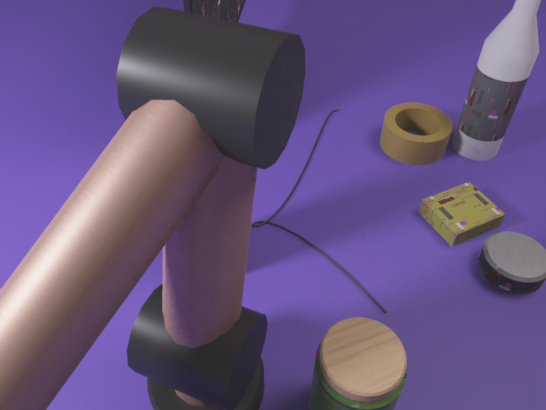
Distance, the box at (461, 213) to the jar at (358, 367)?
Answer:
It's about 36cm.
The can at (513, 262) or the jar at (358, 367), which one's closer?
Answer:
The jar sits closer.
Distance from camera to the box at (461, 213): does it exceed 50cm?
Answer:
yes
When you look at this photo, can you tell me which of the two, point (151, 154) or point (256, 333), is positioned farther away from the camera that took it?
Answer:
point (256, 333)
